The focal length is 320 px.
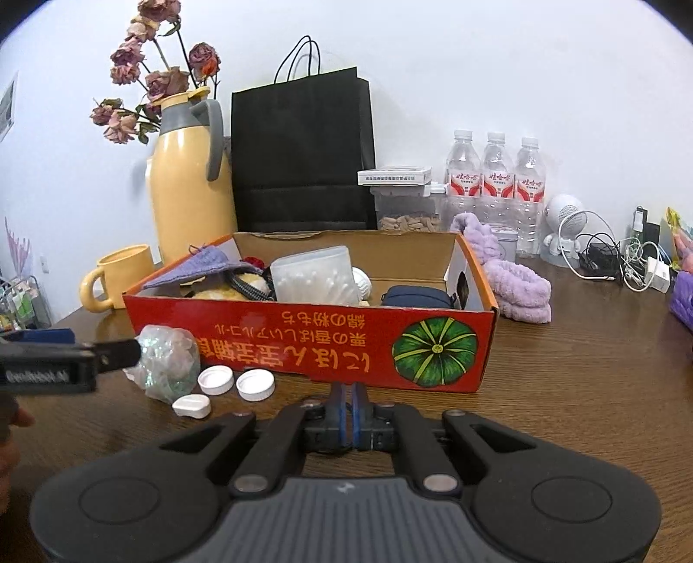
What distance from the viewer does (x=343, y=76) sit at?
15.98 inches

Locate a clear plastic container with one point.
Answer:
(314, 275)

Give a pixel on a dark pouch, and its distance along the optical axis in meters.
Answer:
[416,297], 0.288 meters

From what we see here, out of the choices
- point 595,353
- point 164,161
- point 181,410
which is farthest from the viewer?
point 164,161

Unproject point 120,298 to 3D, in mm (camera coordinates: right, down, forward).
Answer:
(-342, -22, 400)

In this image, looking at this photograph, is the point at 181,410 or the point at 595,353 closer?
the point at 181,410

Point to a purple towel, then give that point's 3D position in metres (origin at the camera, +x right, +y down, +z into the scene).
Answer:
(520, 290), at (0.182, -0.023, 0.303)

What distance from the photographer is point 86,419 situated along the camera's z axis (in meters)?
0.20

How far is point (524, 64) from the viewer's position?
394 mm

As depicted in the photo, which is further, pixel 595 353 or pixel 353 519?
pixel 595 353

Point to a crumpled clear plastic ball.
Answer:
[167, 360]

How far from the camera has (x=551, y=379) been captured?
0.755 feet

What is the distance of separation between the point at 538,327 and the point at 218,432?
0.34 meters

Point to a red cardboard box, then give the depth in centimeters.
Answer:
(312,342), 23.0 centimeters

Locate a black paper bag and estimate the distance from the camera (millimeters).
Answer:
[303,152], 490 millimeters

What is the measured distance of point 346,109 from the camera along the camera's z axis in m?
0.43

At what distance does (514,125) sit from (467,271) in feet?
1.30

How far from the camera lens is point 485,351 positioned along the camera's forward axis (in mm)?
205

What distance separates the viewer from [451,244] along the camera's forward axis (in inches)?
15.49

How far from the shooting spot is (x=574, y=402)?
0.20 meters

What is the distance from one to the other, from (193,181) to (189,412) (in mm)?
348

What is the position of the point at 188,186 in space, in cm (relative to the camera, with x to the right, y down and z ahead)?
(-23.1, -18.4, 40.4)

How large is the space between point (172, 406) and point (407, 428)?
0.708 ft
